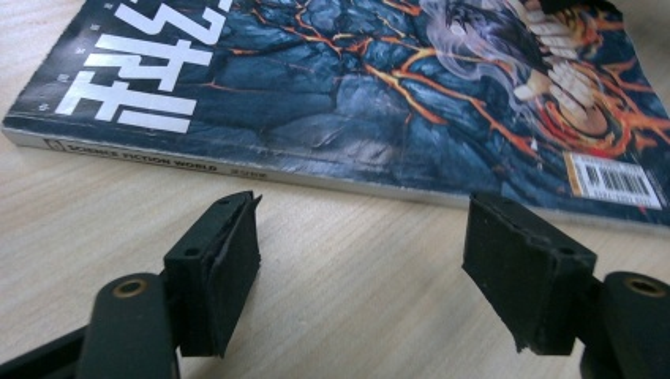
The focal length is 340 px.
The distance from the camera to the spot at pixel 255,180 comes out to 119 mm.
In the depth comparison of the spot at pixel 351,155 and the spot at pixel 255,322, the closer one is the spot at pixel 255,322.
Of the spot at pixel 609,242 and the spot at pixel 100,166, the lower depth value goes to the spot at pixel 100,166.
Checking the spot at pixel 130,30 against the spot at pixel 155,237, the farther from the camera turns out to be the spot at pixel 130,30.
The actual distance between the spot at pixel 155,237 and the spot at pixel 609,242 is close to 164 mm.
